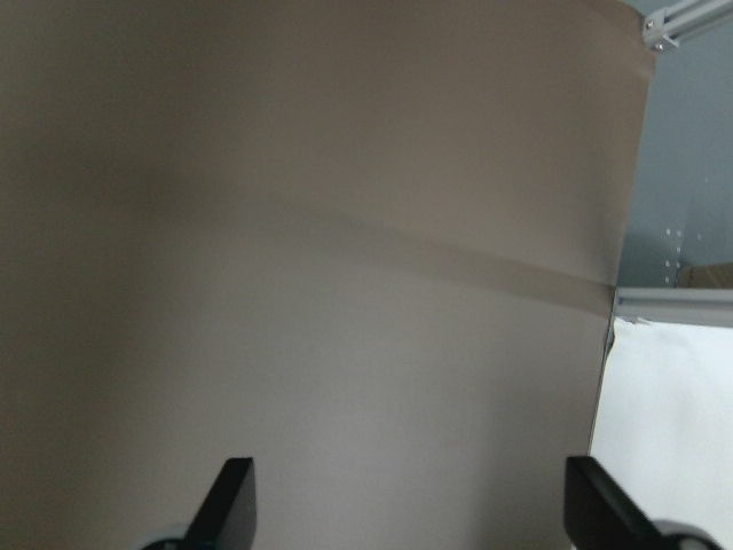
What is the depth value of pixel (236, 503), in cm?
11.7 cm from the camera.
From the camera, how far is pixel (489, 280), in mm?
About 477 mm.
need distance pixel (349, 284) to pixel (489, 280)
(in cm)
Somewhere around 13.5 cm.
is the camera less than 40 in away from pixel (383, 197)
yes
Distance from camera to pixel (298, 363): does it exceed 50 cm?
no
